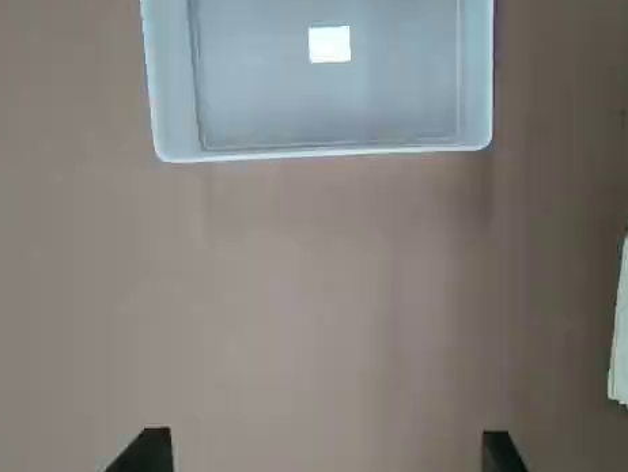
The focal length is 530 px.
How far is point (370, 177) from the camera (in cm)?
60.3
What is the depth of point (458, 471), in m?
0.666
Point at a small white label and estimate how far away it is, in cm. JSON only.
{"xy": [326, 41], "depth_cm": 57.8}
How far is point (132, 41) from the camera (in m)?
0.583
